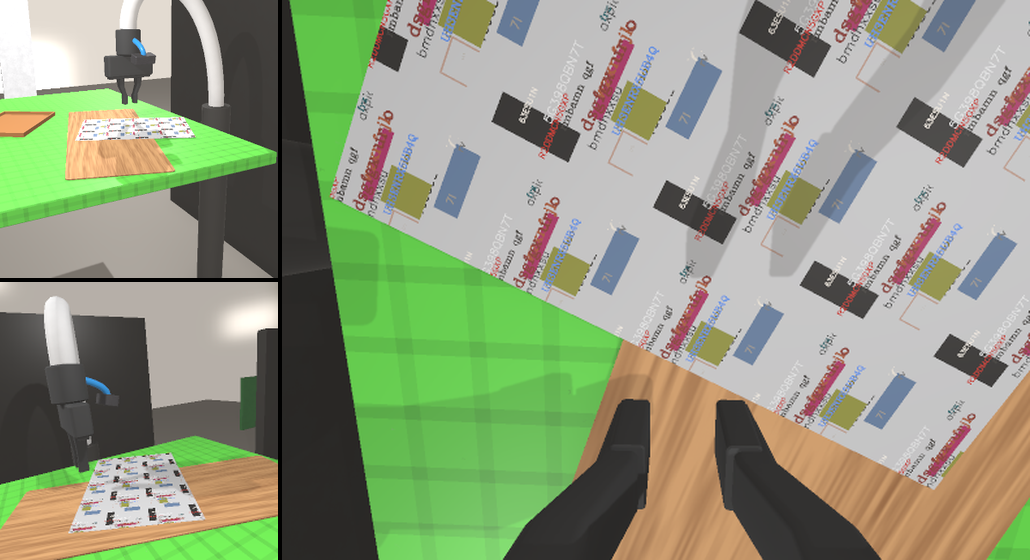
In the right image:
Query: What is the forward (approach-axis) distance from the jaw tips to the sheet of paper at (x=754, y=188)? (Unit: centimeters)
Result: 4.7
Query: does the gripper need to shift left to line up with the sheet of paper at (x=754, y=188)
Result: No.
